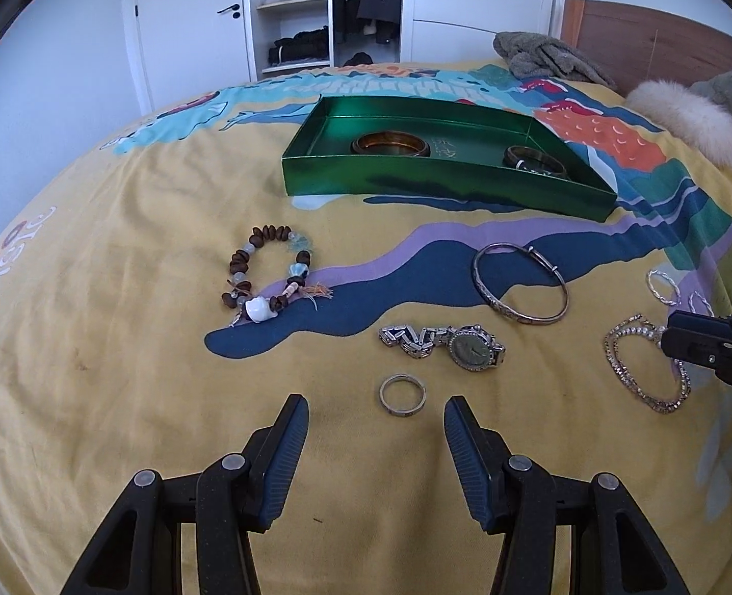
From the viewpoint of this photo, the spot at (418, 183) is 0.231 m away.
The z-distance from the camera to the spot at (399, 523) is 0.098 m.
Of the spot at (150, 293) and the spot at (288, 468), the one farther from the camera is the spot at (150, 293).
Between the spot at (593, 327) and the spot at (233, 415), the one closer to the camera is the spot at (233, 415).
